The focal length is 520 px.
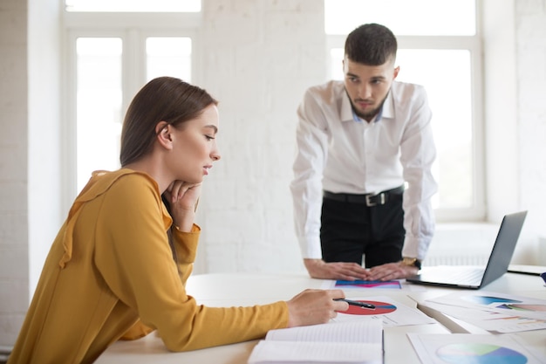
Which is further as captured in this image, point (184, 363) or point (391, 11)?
point (391, 11)

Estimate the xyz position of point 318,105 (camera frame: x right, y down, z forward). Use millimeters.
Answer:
(182, -304, 2053)

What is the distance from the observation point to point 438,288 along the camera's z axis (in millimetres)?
1513

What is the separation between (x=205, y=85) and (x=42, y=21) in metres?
0.94

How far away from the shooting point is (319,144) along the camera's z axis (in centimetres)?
204

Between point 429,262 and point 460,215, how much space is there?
0.52 m

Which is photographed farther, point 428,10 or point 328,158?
point 428,10

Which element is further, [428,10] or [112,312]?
[428,10]

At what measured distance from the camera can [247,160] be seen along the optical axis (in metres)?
2.94

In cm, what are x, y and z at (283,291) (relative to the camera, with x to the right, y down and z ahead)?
(3, 32, 149)

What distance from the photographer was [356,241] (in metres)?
2.06

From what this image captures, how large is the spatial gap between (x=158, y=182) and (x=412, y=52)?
2540mm

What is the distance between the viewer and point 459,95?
11.0 ft

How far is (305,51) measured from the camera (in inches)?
116

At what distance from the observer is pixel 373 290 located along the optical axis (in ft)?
4.84

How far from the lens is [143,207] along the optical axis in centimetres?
97

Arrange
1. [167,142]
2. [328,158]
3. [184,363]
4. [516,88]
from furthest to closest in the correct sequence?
1. [516,88]
2. [328,158]
3. [167,142]
4. [184,363]

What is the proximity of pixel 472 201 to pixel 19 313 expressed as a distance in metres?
2.75

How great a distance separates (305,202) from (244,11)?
57.6 inches

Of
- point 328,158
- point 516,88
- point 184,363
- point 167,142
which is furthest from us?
point 516,88

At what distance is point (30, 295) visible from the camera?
2.70m

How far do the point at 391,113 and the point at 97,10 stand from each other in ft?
6.60

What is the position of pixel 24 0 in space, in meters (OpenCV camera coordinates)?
(-1.26, -0.92, 2.64)
